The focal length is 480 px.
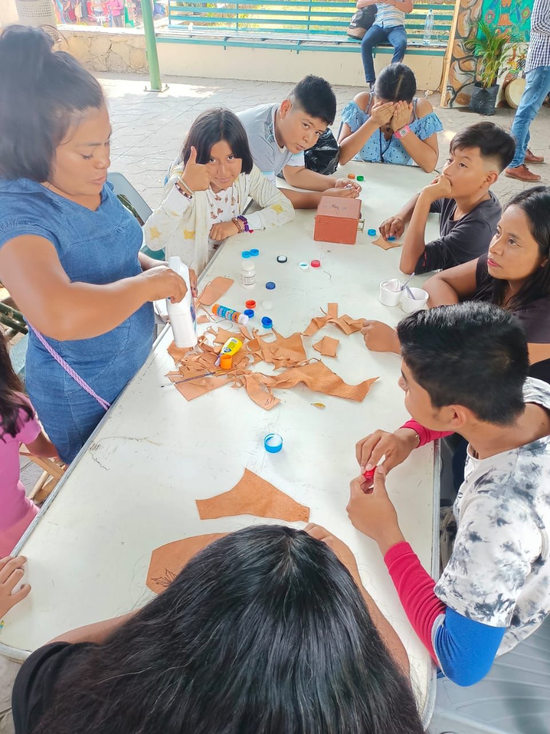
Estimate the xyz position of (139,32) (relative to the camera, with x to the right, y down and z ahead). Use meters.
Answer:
(-2.06, -5.08, 7.27)

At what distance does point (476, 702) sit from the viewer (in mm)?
903

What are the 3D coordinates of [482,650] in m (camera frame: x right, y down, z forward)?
(0.33, 0.46, 0.77)

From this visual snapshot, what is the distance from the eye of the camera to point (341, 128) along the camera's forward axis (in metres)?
2.88

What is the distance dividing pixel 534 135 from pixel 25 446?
6.14 m

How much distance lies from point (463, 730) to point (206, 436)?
0.76 meters

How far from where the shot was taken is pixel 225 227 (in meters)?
1.95

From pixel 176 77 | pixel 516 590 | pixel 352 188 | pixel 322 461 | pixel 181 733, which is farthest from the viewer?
pixel 176 77

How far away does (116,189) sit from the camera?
6.77 feet

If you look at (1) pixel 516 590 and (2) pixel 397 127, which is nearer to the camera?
(1) pixel 516 590

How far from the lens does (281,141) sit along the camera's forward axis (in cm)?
222

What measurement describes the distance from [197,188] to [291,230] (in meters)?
0.51

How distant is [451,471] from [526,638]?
0.51m

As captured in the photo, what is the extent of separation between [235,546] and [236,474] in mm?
549

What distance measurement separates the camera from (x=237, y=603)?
438 mm

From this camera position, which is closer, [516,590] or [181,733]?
[181,733]

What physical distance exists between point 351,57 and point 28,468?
7.05 m

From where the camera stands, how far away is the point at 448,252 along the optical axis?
180 centimetres

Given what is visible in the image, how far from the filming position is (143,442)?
1107 mm

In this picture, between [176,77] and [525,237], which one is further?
[176,77]

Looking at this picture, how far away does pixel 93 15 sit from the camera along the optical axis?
24.9ft

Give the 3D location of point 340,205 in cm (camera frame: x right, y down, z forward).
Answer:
(27, -68, 199)

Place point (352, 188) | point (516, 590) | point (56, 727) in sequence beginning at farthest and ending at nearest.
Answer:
point (352, 188) > point (516, 590) > point (56, 727)
